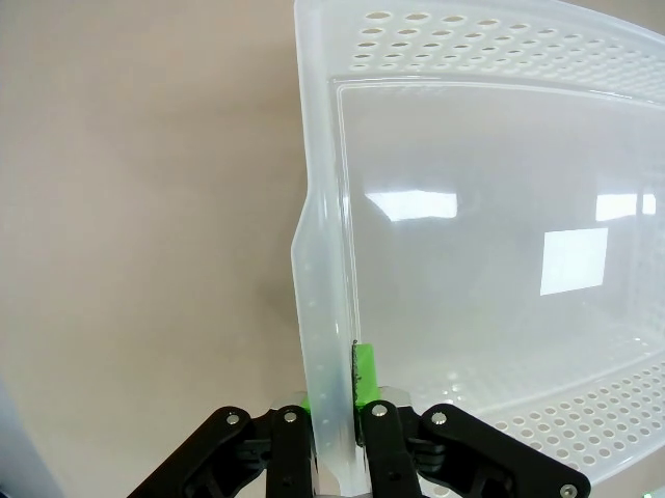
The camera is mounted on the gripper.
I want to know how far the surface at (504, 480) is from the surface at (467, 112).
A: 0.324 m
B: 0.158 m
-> B
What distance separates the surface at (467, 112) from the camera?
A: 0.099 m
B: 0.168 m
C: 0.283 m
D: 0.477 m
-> B
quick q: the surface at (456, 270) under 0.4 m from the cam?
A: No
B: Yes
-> B
